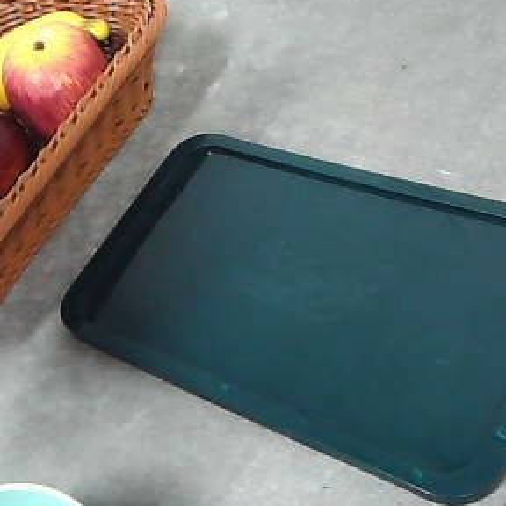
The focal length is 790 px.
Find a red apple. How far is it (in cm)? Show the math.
Location: (53, 65)
Endpoints: (15, 110), (81, 30)
Size in the image = sqrt((81 - 15)^2 + (110 - 30)^2) = 104 px
True size: about 6.5 cm
Depth = focal length * true size / size in the image = 790 * 6.5 / 104 = 49.4 cm
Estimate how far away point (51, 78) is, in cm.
49.0
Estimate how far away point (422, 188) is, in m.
0.434
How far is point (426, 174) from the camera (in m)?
0.448
